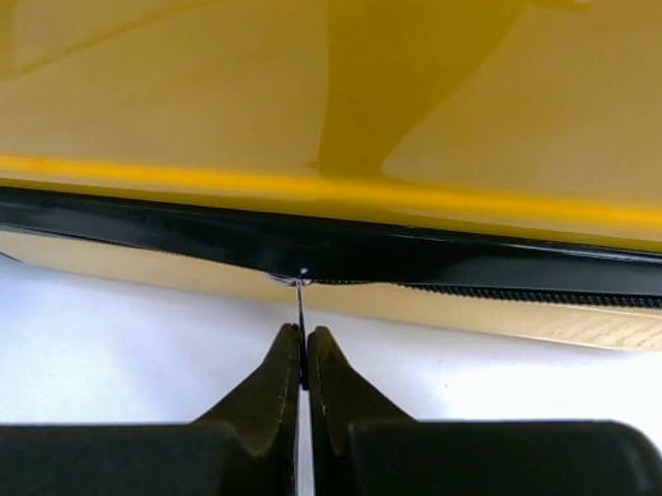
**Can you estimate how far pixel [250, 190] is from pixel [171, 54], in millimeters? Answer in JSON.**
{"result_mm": 36}

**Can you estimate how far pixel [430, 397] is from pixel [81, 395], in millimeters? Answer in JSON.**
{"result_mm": 178}

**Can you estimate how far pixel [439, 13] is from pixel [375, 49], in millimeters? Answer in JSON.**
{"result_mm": 11}

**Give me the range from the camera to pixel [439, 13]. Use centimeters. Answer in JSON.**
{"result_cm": 7.3}

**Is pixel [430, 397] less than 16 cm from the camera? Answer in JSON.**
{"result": false}

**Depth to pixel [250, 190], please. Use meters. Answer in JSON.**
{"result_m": 0.117}

